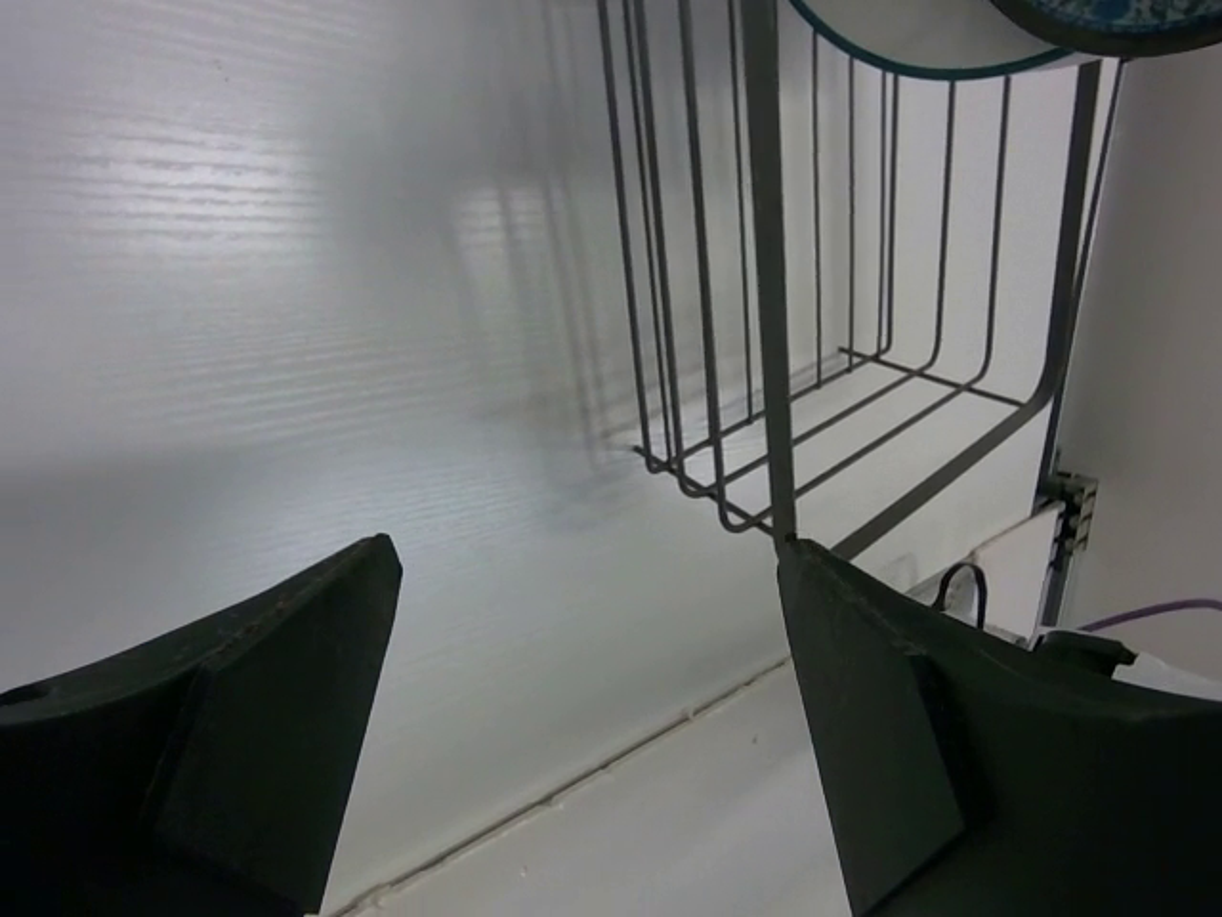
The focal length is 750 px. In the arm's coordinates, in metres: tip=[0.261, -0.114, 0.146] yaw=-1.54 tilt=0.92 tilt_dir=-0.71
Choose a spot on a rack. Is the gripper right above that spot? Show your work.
Rack: pixel (833, 335)
Going straight down, the gripper lands at: (317, 441)
Error right in the image ≈ 0.302 m
Error up in the image ≈ 0.018 m
Image right, in the arm's axes = (cos(yaw), sin(yaw)) = (cos(-1.54), sin(-1.54)) = (0.031, -1.000)
Image up, in the arm's axes = (-sin(yaw), cos(yaw)) = (1.000, 0.031)
Move = error right * image right + error up * image up = 0.302 * (0.031, -1.000) + 0.018 * (1.000, 0.031) = (0.027, -0.301) m
Goal = tip + move = (0.261, -0.114) + (0.027, -0.301) = (0.288, -0.415) m
Length of the move = sqrt(0.027^2 + (-0.301)^2) = 0.302 m
Lined up (within 0.02 m)? 0.302 >= 0.02, so no
